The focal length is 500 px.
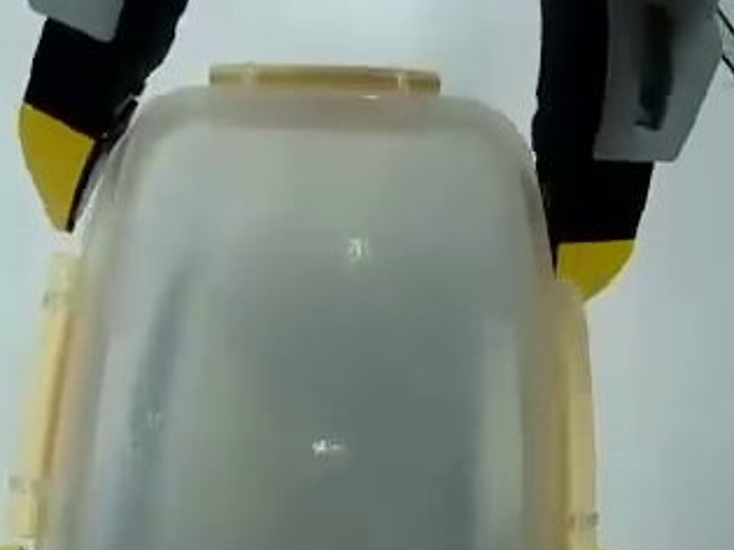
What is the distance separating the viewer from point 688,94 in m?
0.073

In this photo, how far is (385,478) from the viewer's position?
11.2cm

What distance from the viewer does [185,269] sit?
0.126 meters

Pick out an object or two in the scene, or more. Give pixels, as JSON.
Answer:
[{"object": "clear plastic food container", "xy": [308, 460]}]

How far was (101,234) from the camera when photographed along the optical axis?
0.125m

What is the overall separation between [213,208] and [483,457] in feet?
0.321

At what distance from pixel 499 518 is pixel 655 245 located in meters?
0.154

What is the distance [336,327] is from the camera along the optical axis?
0.125 meters

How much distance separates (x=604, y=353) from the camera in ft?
0.574

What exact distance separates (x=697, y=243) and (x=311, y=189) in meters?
0.192

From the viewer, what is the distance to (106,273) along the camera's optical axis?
121mm

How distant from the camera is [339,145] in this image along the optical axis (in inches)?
5.57

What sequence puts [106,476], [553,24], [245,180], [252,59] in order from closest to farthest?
[553,24] → [106,476] → [245,180] → [252,59]

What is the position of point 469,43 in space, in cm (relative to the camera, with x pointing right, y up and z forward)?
(5.8, 12.7, 24.6)

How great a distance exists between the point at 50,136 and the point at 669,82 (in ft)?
0.421

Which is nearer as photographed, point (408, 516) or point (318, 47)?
point (408, 516)

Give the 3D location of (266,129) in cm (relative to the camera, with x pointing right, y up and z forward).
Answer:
(-2.9, 4.4, 14.1)
